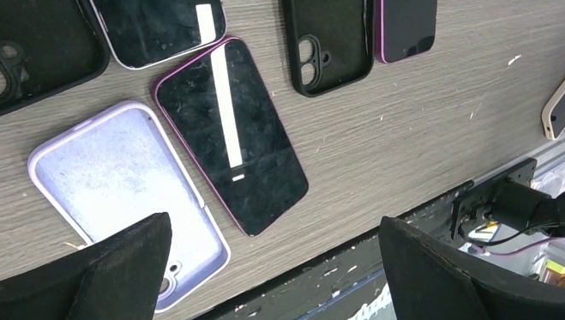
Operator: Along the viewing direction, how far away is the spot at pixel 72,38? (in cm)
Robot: Looks like 19.4 centimetres.
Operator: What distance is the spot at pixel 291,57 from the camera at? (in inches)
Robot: The spot at pixel 291,57 sits about 10.7 inches away.
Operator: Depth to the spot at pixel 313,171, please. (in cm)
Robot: Maybe 32.9 centimetres.
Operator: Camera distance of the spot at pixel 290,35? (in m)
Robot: Around 0.264 metres.
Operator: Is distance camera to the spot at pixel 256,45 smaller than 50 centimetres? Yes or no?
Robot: Yes
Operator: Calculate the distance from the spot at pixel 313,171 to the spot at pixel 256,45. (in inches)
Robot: Close to 4.8 inches.
